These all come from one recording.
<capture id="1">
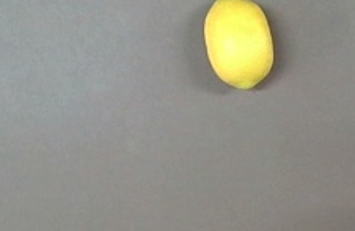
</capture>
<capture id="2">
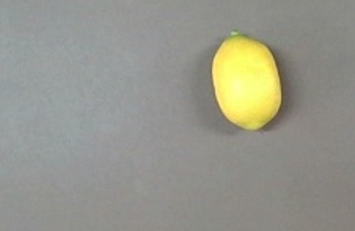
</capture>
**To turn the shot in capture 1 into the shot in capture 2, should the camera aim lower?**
no

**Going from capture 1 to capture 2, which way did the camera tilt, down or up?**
up

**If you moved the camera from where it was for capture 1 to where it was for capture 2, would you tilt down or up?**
up

